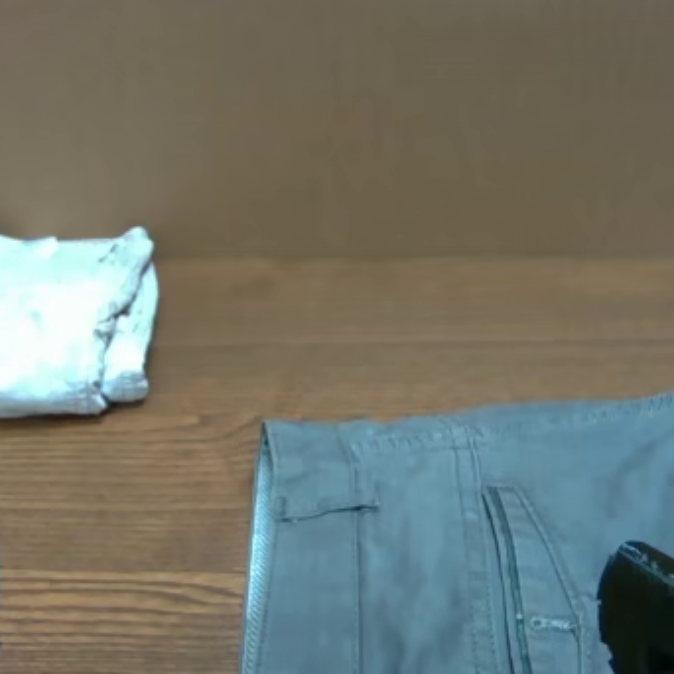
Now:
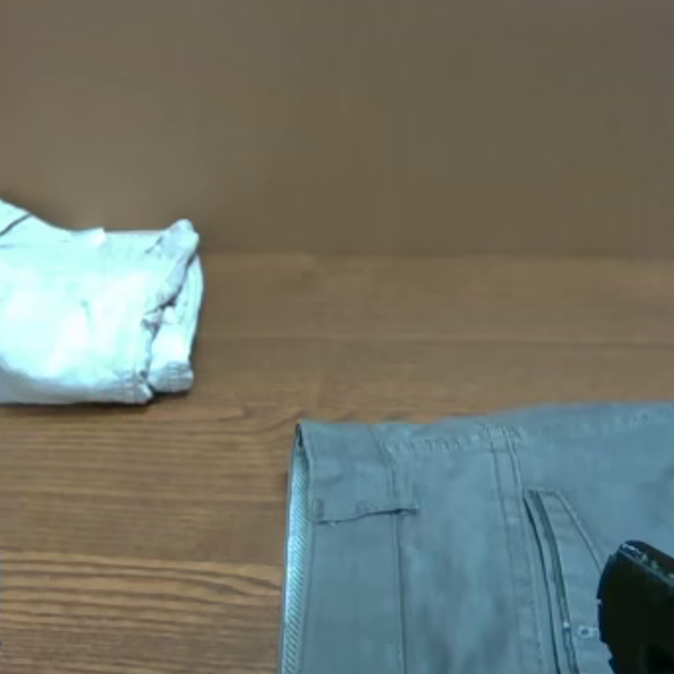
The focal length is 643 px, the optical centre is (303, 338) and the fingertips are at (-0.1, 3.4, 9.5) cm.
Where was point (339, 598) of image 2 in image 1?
[299, 593]
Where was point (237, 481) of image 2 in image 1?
[193, 490]
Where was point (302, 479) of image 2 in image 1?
[267, 478]
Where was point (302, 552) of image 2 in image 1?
[265, 550]
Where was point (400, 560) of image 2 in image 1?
[360, 556]
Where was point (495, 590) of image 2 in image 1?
[451, 583]
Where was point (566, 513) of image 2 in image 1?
[523, 508]
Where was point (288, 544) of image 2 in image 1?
[252, 543]
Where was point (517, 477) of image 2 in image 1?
[476, 474]
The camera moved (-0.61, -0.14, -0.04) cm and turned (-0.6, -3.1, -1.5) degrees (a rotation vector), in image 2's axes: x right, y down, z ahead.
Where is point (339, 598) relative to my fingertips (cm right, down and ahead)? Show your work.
In image 1: (299, 593)
Lens distortion: small, but the parallax is too slight for a reliable depth
Depth by eye: about 27.8 cm
Right of the camera = (x - centre x) * depth / focal length = (339 - 303) * 27.8 / 643 = 1.6 cm
Down from the camera = (y - centre y) * depth / focal length = (598 - 338) * 27.8 / 643 = 11.2 cm
From the fingertips = (right, down, depth) - fingertips = (1.6, 11.2, 27.8) - (-0.1, 3.4, 9.5) = (1.7, 7.8, 18.3) cm
Would closing now pinch that exact spot? no
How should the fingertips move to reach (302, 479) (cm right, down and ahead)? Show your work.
In image 1: (267, 478)
Lens distortion: small
With the camera's turn undone = (267, 478) rotated by (0.6, 3.1, 1.5) degrees = (298, 470)
Shift in y = 470 - 479 = -9 px, too small to triangulate
Depth by eye: about 32.7 cm
Right of the camera = (x - centre x) * depth / focal length = (302 - 303) * 32.7 / 643 = -0.1 cm
Down from the camera = (y - centre y) * depth / focal length = (479 - 338) * 32.7 / 643 = 7.2 cm
From the fingertips = (right, down, depth) - fingertips = (-0.1, 7.2, 32.7) - (-0.1, 3.4, 9.5) = (0.0, 3.8, 23.2) cm
Would closing now pinch that exact spot? no
